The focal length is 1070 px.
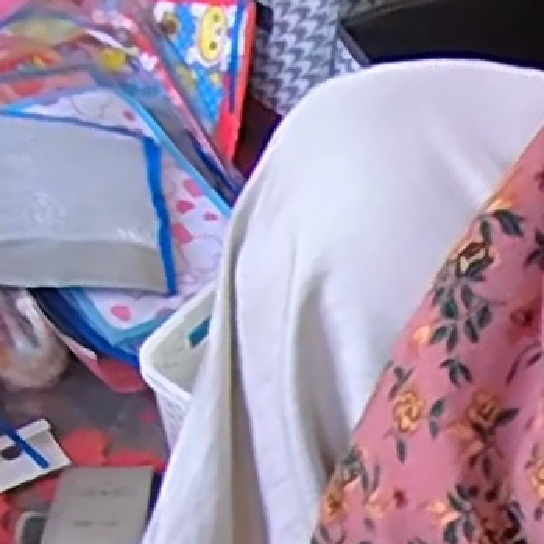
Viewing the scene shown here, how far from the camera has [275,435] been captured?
0.384 metres

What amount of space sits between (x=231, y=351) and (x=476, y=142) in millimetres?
116

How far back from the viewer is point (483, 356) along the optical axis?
0.294 meters

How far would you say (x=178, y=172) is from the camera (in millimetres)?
1006

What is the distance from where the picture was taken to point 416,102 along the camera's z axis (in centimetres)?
33.5

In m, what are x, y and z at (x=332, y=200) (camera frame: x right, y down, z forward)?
(0.018, -0.021, 0.323)

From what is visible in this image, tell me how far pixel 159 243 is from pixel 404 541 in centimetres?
66.1

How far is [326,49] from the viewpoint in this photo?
101.7 cm

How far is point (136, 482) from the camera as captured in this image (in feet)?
2.566

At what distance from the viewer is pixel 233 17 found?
1.066 meters

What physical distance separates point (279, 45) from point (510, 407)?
0.789 meters

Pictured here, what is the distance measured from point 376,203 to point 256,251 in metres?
0.052

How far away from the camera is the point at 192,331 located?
817 millimetres

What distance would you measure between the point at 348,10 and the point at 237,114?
14.1 cm

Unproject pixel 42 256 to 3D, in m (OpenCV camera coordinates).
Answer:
(-0.190, -0.013, 0.882)

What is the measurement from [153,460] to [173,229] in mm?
235

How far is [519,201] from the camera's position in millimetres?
295

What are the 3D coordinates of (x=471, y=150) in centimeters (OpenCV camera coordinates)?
(5.8, -3.5, 32.4)
